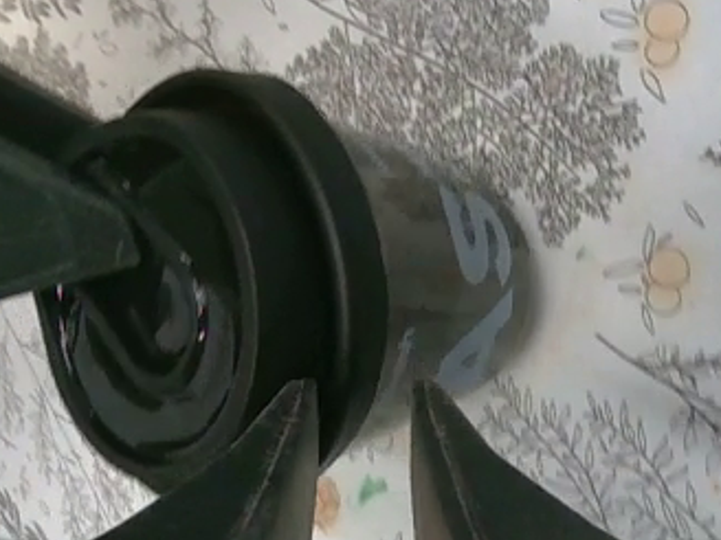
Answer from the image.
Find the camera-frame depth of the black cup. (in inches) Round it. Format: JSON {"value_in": 6}
